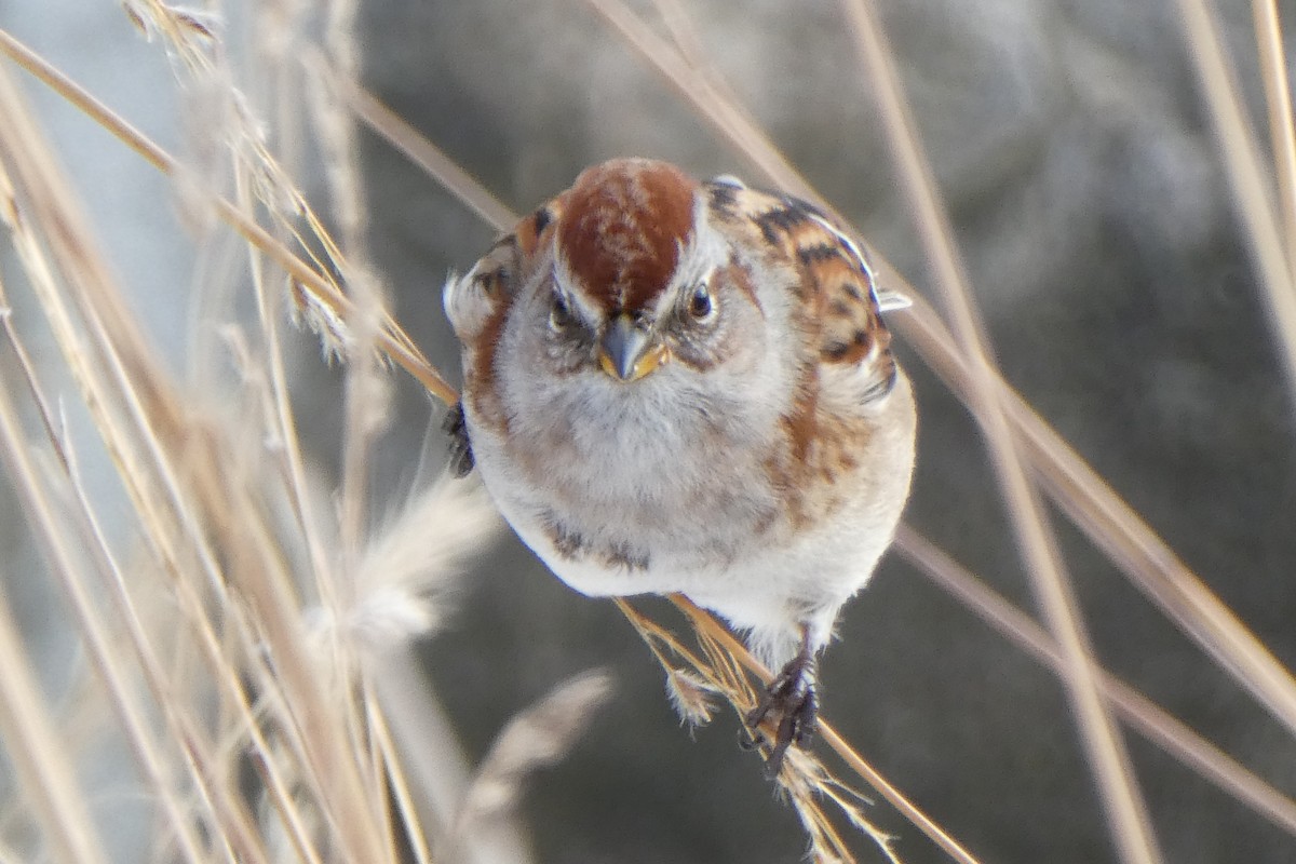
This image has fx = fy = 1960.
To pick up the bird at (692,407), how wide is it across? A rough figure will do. 6 centimeters
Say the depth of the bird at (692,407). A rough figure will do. 28 centimeters
